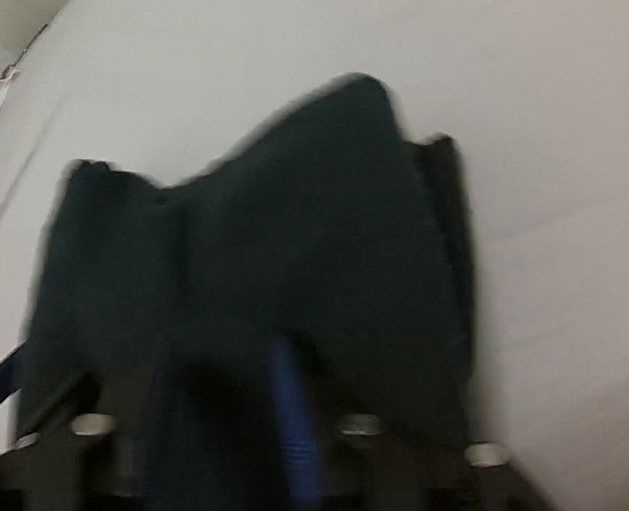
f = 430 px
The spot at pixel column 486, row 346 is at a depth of 120 mm.
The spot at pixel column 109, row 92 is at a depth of 393 mm.
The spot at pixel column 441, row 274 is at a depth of 131 mm.
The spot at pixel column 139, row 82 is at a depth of 349 mm.
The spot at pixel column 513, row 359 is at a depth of 114 mm.
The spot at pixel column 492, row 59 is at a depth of 151 mm.
